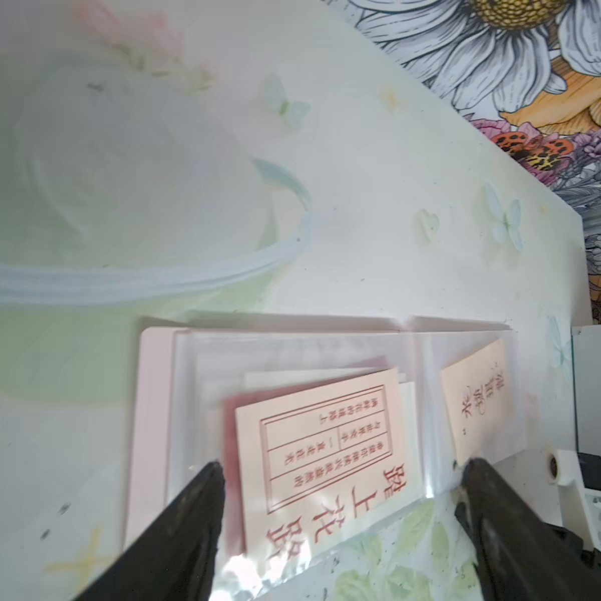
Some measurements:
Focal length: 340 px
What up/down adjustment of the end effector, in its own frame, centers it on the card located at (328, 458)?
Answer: 4.9 inches down
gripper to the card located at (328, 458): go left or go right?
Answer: Left
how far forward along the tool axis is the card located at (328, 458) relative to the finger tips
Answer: 4.2 inches
